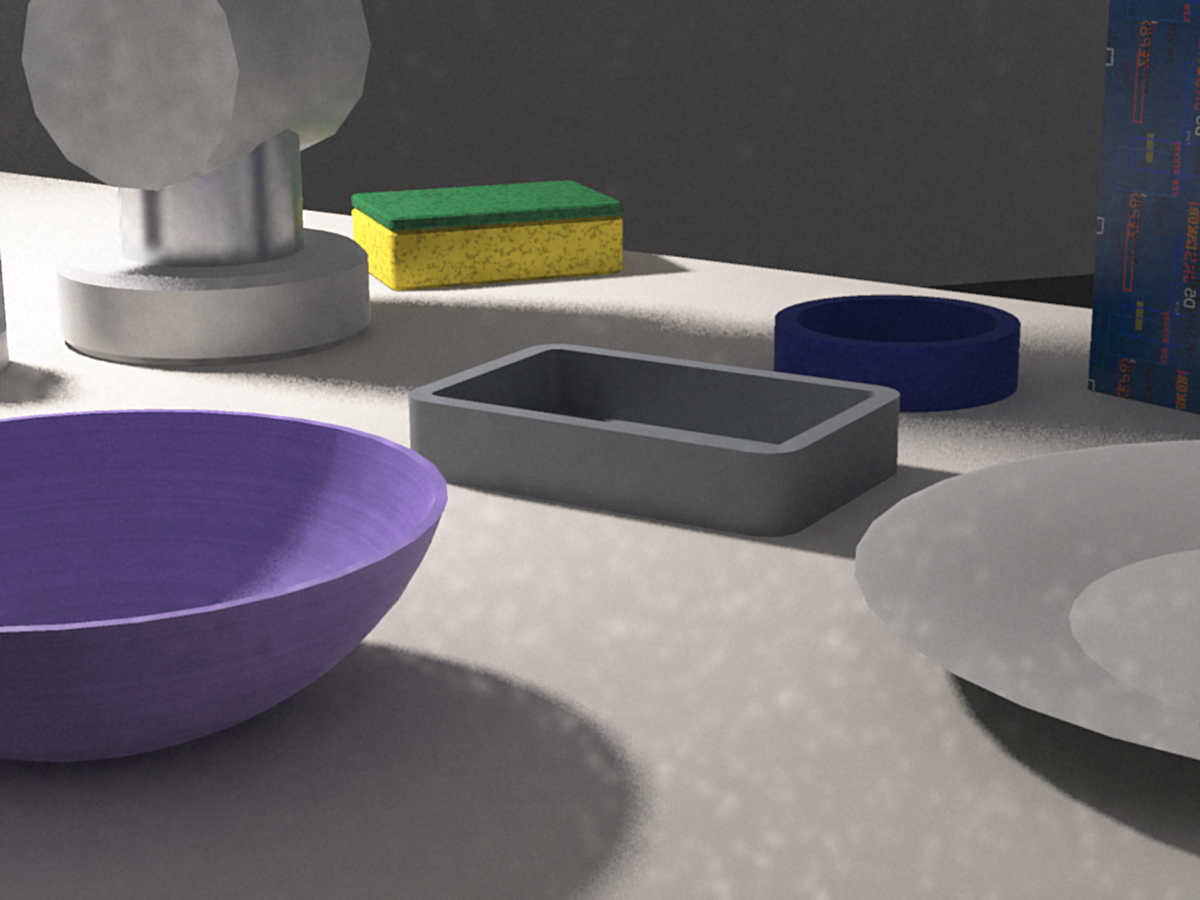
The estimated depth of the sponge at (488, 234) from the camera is 1010 mm.
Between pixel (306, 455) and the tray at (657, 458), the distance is 122 mm.
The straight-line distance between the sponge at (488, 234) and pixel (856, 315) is 214 mm.
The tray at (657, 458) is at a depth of 667 mm.
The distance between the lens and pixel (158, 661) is 455 mm.
